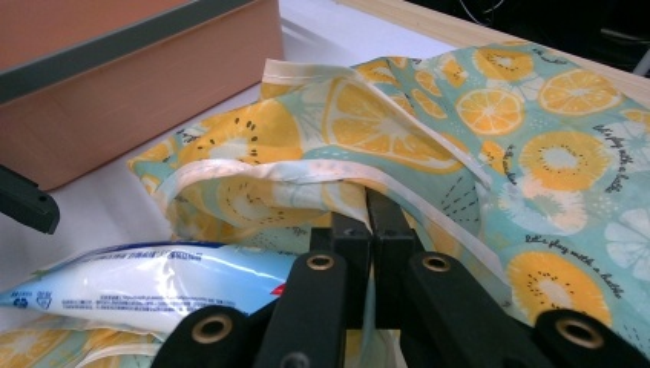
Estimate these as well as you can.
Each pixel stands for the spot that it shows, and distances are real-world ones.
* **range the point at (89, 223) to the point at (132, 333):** 0.100 meters.
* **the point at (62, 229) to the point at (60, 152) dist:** 0.054 meters.
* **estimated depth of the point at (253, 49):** 0.289 meters.
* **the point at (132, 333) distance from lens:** 0.169 meters.
